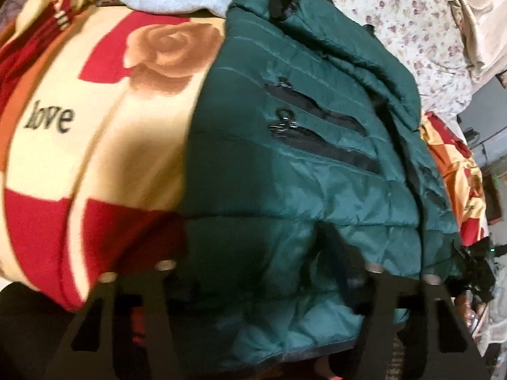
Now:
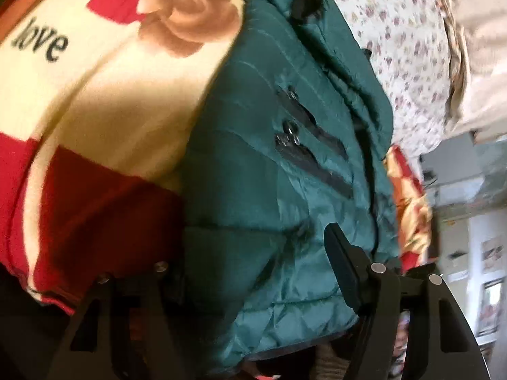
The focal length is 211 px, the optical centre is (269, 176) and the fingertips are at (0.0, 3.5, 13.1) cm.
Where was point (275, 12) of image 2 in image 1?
[253, 18]
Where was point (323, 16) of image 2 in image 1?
[299, 5]
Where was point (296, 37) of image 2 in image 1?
[283, 34]
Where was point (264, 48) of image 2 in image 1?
[242, 51]
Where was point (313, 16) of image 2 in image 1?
[290, 9]
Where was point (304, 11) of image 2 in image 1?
[282, 7]
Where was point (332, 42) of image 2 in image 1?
[318, 27]
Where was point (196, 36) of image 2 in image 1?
[184, 71]
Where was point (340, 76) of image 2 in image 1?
[342, 58]
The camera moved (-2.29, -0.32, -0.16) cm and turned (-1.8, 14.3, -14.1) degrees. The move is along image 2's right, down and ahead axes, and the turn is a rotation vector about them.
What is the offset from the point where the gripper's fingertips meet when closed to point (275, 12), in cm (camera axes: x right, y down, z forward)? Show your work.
In image 1: (253, 18)
Lens distortion: too large to triangulate
Estimated depth ≈ 17.2 cm
Right of the camera ≈ 0.6 cm
Down from the camera ≈ -17.2 cm
Offset = (right, down, depth) - fingertips = (0.6, -17.2, 17.2) - (0.0, 3.5, 13.1) = (0.6, -20.7, 4.1) cm
Between the fingers? no
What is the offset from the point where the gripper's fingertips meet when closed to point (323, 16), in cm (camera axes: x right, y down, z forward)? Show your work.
In image 1: (299, 5)
Lens distortion: too large to triangulate
Estimated depth ≈ 19.0 cm
Right of the camera ≈ 6.4 cm
Down from the camera ≈ -18.9 cm
Offset = (right, down, depth) - fingertips = (6.4, -18.9, 19.0) - (0.0, 3.5, 13.1) = (6.4, -22.4, 5.9) cm
Between the fingers? no
